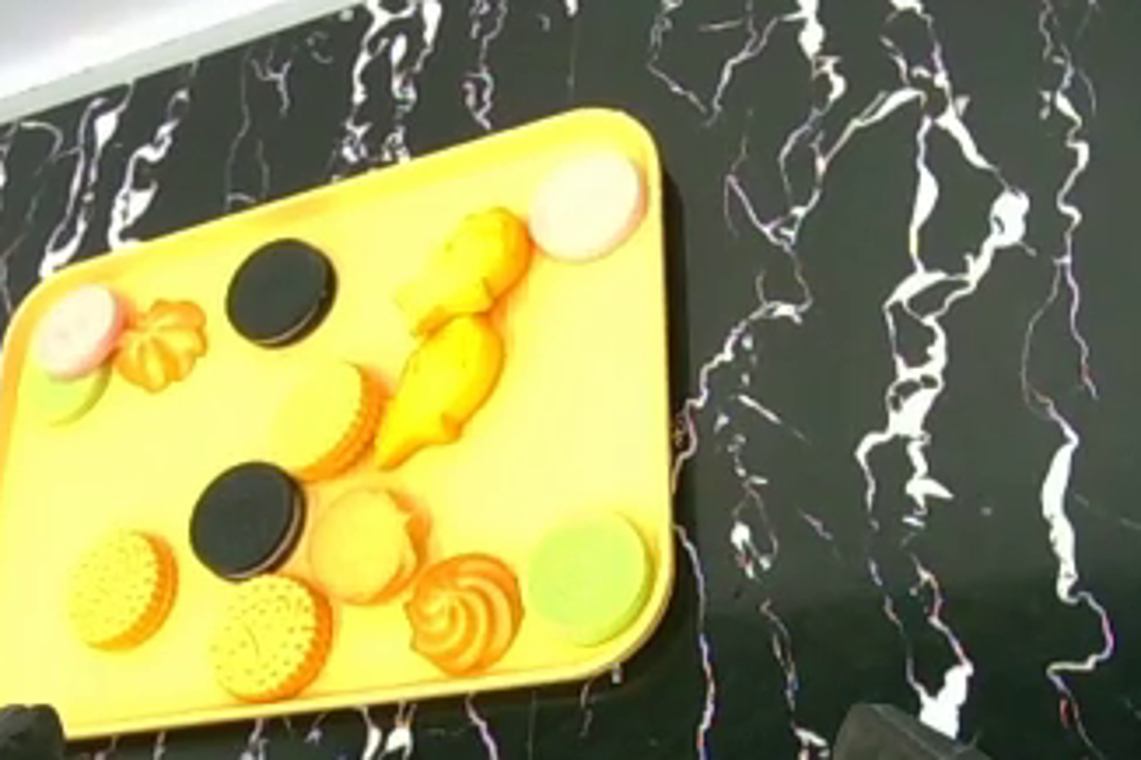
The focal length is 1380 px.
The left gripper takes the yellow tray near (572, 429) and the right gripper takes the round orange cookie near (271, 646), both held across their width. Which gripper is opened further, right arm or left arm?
left arm
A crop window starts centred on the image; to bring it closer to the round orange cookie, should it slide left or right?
left
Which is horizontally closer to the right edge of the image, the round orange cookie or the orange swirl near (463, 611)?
the orange swirl
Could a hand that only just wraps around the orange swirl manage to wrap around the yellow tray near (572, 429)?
no
